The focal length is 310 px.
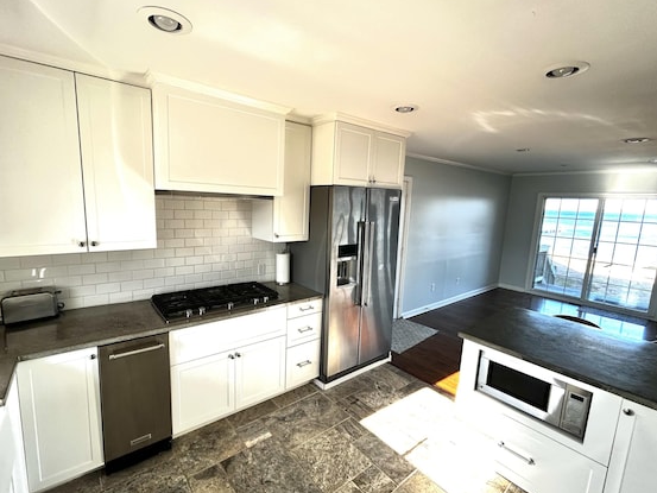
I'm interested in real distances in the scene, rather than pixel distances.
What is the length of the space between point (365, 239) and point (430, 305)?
2.93 meters

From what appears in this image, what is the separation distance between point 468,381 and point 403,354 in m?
1.61

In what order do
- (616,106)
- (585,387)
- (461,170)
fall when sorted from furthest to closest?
1. (461,170)
2. (616,106)
3. (585,387)

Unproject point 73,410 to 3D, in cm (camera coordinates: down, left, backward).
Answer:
(93, 145, -167)

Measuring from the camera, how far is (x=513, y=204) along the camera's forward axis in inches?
259

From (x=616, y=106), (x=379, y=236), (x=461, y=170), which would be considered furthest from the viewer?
(x=461, y=170)

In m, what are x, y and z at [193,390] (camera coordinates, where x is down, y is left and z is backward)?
(1.01, 0.95, -2.11)

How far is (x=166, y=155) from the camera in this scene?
193 cm

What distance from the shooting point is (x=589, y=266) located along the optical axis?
228 inches

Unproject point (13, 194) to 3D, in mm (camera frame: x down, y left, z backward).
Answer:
(-276, 1666, -1558)

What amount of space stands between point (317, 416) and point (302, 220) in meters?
1.65

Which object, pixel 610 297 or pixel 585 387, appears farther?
pixel 610 297

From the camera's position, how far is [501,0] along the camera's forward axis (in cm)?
110

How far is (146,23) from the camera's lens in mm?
1258

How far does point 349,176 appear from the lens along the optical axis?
8.79ft

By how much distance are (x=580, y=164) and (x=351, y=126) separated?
173 inches

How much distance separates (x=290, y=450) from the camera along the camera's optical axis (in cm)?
213

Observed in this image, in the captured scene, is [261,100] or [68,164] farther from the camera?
[261,100]

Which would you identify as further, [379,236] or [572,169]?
[572,169]

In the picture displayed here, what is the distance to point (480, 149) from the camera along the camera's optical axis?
3.85m

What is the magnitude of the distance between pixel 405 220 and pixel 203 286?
116 inches

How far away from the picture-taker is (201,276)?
264cm

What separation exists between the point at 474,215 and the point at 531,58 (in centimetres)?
455
